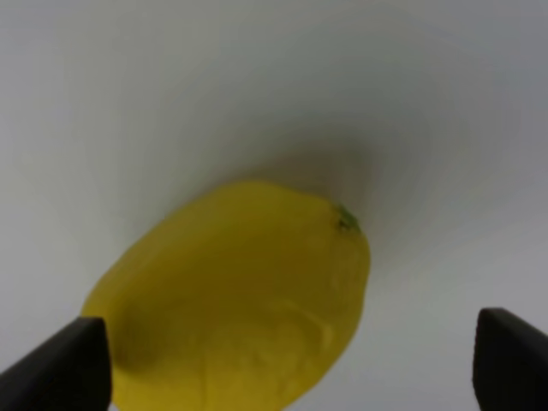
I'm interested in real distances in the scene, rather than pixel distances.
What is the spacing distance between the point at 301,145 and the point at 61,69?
0.075 metres

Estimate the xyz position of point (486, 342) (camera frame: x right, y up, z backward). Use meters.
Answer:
(0.045, -0.029, -0.113)

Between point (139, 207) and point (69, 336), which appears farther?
point (139, 207)

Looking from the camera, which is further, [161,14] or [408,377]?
[408,377]

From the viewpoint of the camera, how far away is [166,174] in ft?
0.556

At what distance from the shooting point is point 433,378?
0.666 ft

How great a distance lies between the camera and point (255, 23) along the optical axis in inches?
5.86

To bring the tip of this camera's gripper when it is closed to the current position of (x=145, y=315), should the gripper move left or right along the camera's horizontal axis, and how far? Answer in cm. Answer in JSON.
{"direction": "left", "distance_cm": 3.2}

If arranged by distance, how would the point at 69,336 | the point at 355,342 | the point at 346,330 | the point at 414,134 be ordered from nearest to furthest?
the point at 69,336 → the point at 346,330 → the point at 414,134 → the point at 355,342

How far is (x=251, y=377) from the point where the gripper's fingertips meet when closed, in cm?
1.3

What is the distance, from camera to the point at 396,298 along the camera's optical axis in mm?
188

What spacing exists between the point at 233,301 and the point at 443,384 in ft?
0.396

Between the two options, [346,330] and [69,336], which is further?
[346,330]

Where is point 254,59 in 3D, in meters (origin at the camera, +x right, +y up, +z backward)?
(-0.006, 0.043, -0.153)

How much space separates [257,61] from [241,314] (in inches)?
2.96

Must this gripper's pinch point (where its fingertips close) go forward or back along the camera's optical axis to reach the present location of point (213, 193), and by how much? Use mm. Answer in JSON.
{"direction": "forward", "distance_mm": 38}

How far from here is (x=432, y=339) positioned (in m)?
0.195

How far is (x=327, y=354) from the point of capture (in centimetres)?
12.9

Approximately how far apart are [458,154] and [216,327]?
9.2 centimetres

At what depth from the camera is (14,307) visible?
0.197 m

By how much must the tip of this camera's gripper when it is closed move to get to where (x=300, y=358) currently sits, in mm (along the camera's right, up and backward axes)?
(3, -6, -4)

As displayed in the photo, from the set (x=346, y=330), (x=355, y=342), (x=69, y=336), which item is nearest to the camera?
(x=69, y=336)

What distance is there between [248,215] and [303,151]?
0.037 meters

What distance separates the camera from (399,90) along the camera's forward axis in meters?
0.154

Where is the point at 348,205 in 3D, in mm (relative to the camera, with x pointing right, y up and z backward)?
(24, 0, -172)

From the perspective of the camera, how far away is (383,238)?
0.177 meters

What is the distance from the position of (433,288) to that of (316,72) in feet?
0.285
